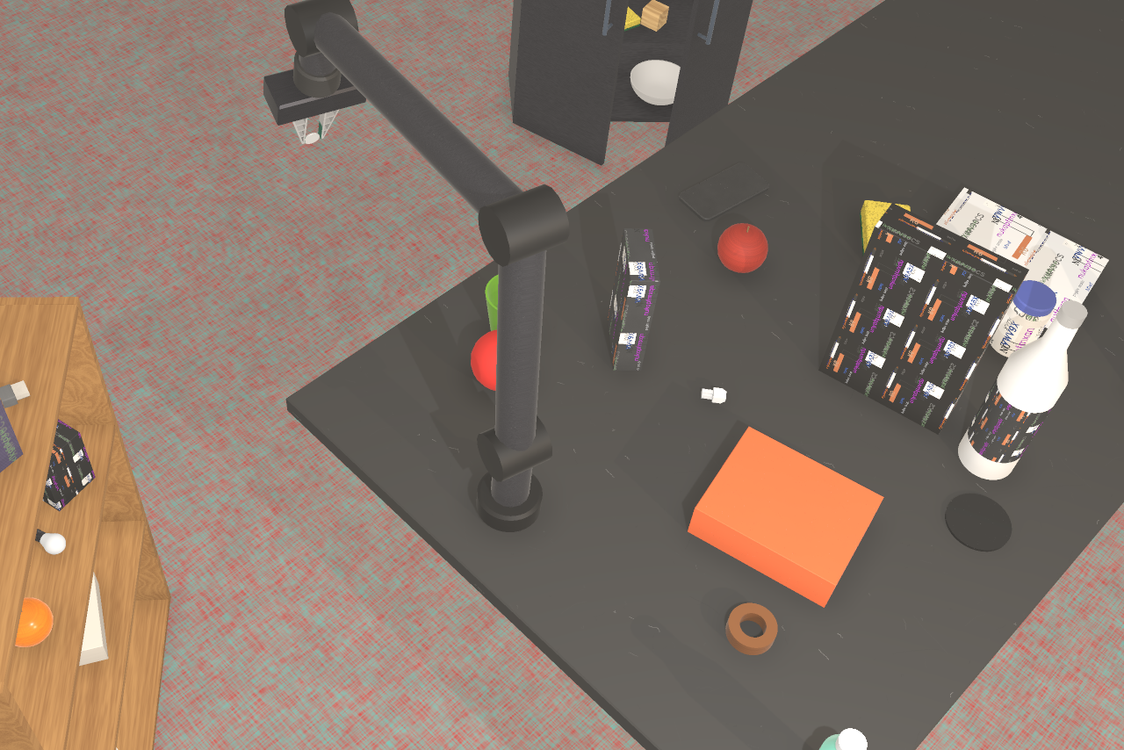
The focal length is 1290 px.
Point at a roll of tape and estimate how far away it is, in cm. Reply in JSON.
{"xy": [759, 618], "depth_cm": 154.4}
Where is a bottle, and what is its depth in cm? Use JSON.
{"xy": [1020, 399], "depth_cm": 158.9}
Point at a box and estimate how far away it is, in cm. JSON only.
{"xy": [785, 515], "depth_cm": 158.5}
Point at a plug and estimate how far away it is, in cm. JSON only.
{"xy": [714, 394], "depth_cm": 174.8}
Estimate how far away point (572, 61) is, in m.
3.177
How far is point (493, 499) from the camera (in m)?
1.589
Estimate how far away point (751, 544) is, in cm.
156.8
